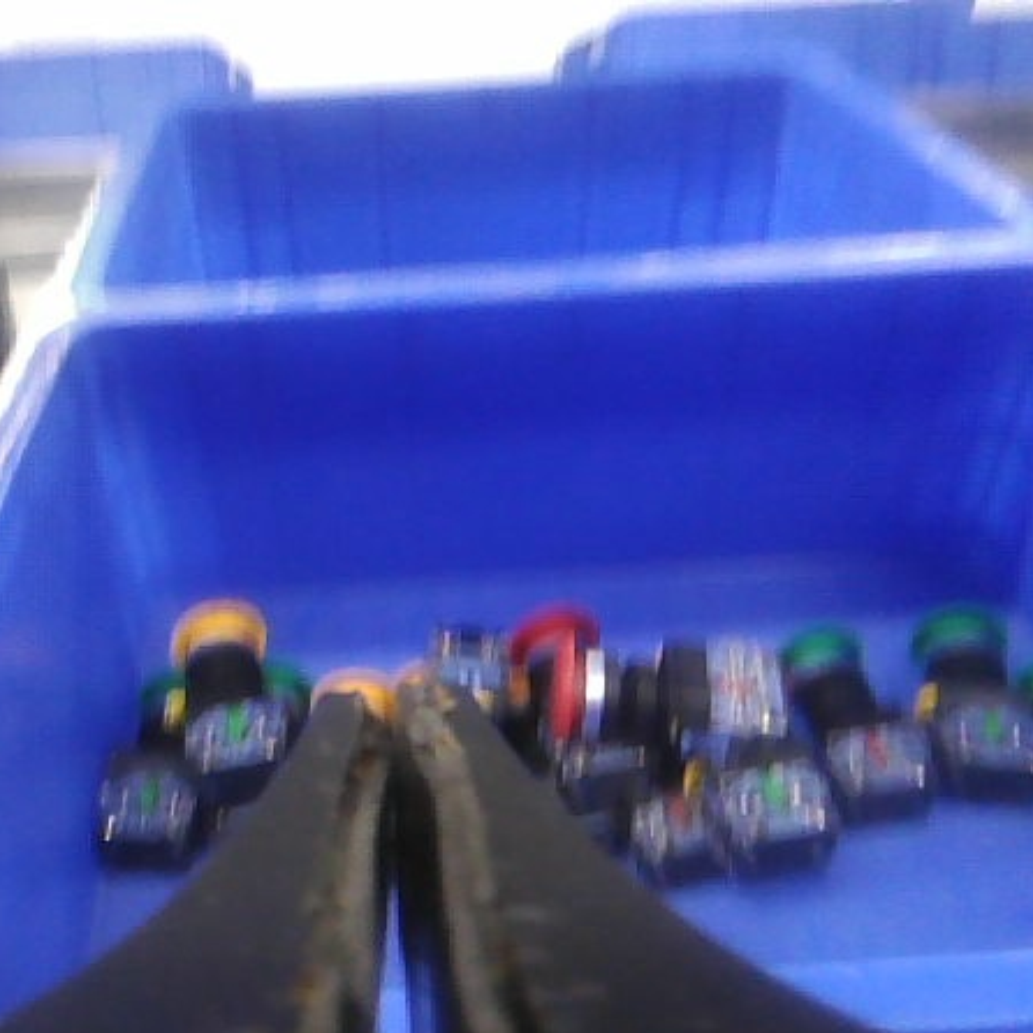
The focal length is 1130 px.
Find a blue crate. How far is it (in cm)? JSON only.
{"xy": [698, 160], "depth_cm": 75.4}
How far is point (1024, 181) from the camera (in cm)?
112.1
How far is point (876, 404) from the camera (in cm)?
49.8
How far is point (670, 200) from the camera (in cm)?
76.7
